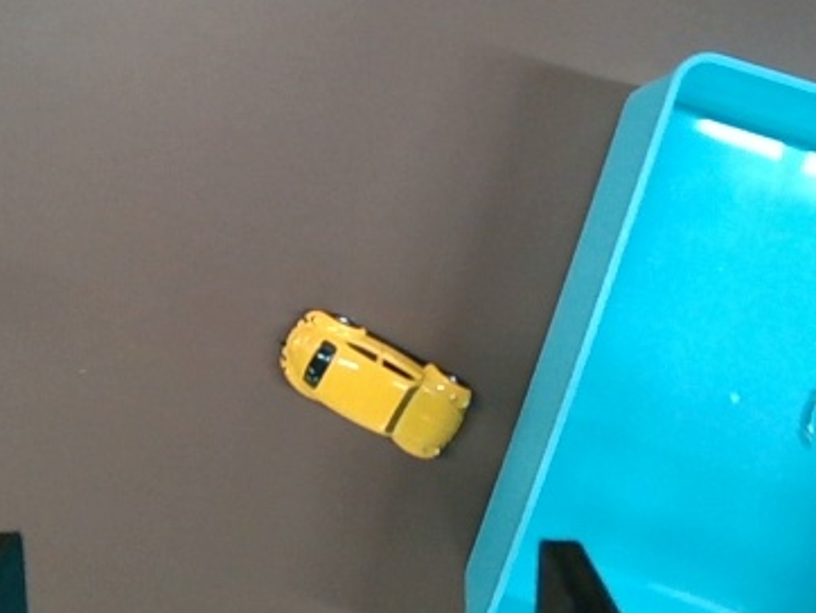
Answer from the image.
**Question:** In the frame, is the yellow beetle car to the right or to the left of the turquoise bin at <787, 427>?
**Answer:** left

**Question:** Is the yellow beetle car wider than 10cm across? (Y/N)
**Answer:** N

